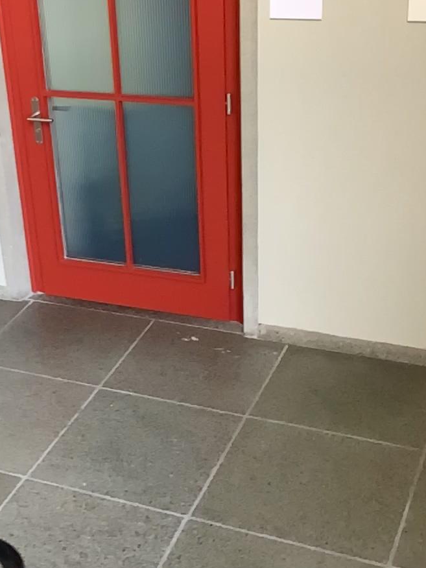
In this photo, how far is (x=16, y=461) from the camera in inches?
161

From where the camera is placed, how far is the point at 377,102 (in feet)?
13.9

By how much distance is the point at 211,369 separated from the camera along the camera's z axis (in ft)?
15.4

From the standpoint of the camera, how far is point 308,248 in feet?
15.3

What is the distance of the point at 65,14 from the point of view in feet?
15.3

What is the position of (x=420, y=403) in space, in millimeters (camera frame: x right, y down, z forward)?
(865, 502, 4418)

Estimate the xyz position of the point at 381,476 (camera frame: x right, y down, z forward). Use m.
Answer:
(0.64, 0.73, 3.99)

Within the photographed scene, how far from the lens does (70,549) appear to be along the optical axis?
3.65 meters

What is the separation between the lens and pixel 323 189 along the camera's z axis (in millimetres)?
4502

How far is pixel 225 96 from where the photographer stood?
448 centimetres

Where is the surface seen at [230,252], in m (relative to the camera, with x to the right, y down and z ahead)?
(0.08, -0.14, 4.82)

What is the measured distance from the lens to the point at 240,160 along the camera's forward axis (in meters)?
4.55
